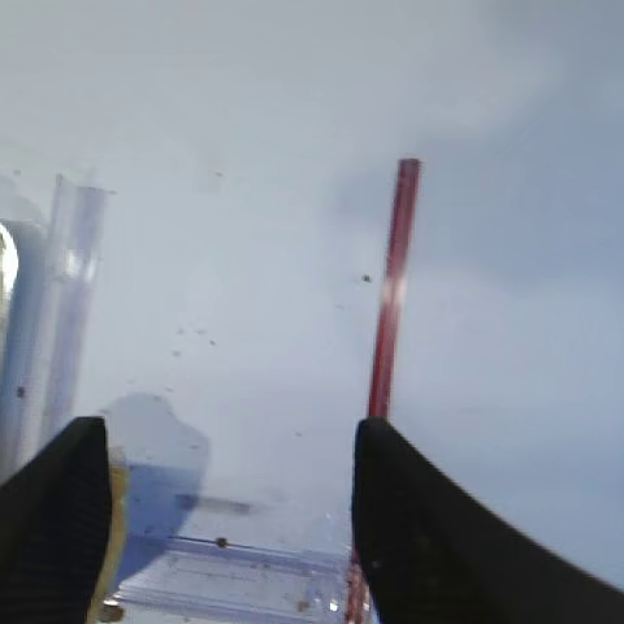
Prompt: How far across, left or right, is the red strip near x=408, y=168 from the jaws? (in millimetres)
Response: right by 93

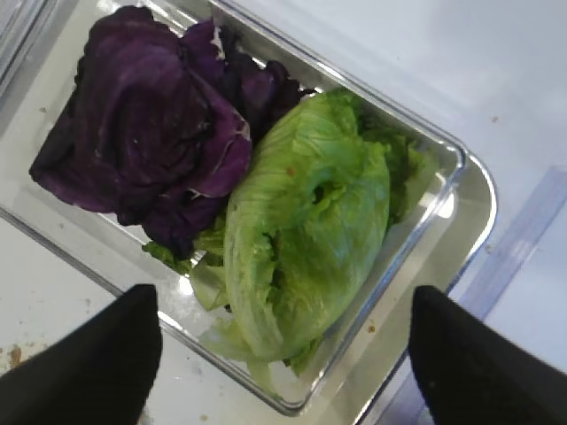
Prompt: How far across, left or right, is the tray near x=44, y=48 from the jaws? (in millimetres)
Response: left by 133

